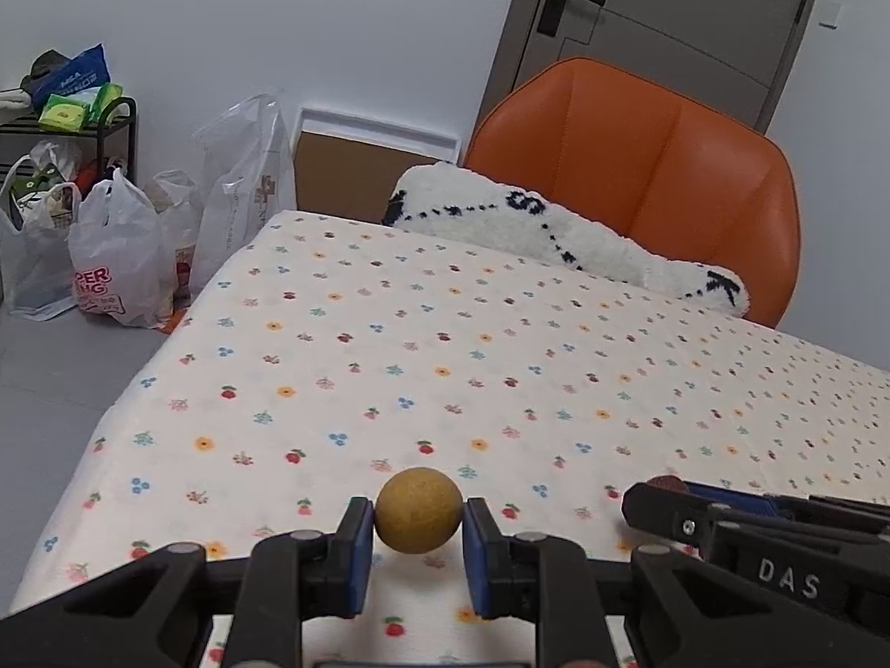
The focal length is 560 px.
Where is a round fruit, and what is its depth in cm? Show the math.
Position in the image: (418, 512)
Edge pixels: (419, 468), (419, 554)
Span in the image = 554 − 468 = 86 px
Real span ≈ 2.5 cm
Distance from the camera = focal length × real span ÷ span in the image = 560 × 2.5 ÷ 86 = 16.3 cm
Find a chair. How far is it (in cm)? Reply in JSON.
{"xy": [647, 161], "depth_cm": 71.0}
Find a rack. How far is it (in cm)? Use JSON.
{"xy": [53, 130], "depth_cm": 119.5}
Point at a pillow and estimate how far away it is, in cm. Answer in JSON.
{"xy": [548, 236], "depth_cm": 66.0}
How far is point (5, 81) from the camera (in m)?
1.273
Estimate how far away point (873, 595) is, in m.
0.096
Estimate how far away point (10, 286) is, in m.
1.213
